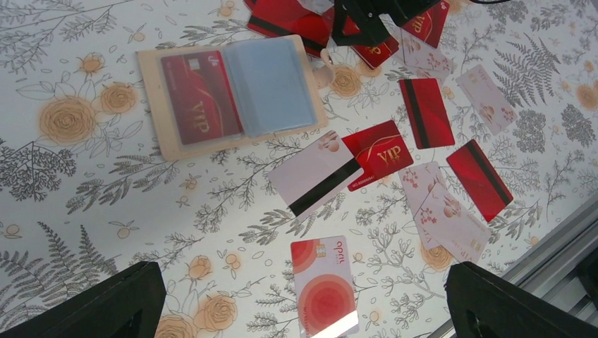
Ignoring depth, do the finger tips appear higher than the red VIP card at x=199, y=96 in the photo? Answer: No.
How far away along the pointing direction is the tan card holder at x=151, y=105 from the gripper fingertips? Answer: Approx. 18.9 centimeters.
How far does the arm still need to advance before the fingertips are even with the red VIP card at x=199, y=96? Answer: 20.5 centimeters more.
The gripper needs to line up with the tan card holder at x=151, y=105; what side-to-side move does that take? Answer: 13.4 centimeters to the left to line up with the tan card holder at x=151, y=105.
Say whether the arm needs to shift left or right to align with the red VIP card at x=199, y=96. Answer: left
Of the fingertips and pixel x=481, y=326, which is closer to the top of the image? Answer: The fingertips are closer to the top edge than pixel x=481, y=326.
